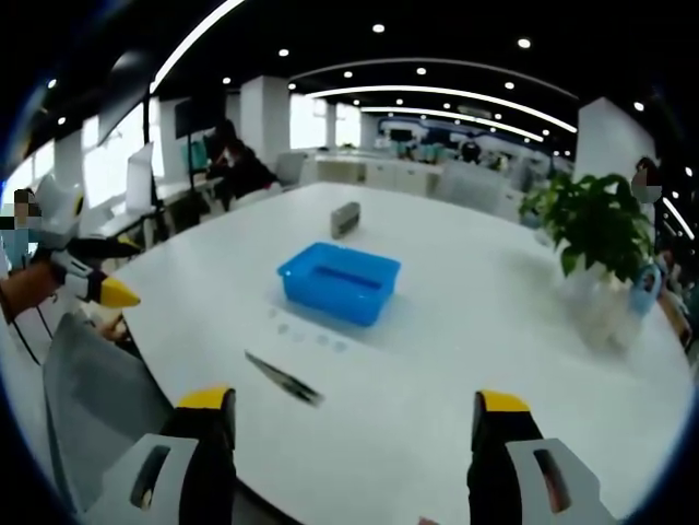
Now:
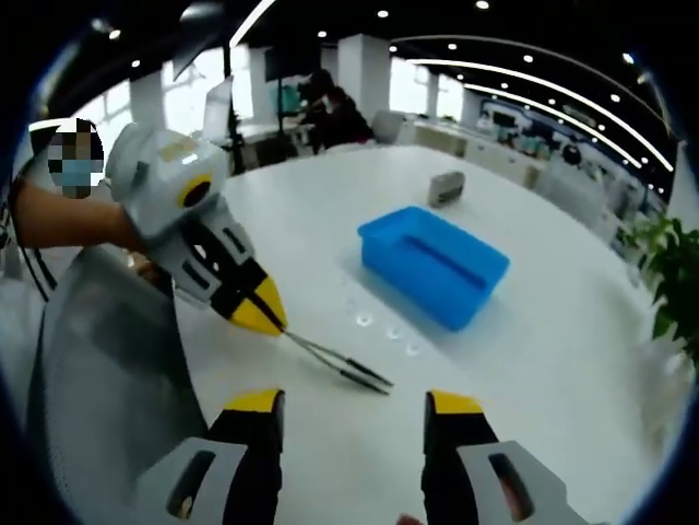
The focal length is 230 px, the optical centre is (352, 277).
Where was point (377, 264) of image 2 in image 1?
[298, 294]
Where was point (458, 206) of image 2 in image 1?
[358, 230]
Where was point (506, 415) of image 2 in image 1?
[432, 375]
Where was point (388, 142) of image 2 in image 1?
[291, 183]
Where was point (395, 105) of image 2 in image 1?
[296, 143]
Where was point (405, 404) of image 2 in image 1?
[344, 387]
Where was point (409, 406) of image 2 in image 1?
[347, 387]
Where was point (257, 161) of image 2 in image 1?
[173, 223]
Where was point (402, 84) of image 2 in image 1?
[302, 120]
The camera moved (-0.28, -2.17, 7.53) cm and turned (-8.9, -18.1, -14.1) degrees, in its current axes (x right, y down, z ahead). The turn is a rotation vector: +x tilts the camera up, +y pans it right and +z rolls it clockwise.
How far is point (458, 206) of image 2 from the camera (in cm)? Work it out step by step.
Match in image 1: (358, 230)
Lens distortion: too large to triangulate
Depth by eye ≈ 47.9 cm
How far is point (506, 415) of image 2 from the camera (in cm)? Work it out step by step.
Match in image 1: (432, 375)
Lens distortion: too large to triangulate
Depth by eye ≈ 15.8 cm
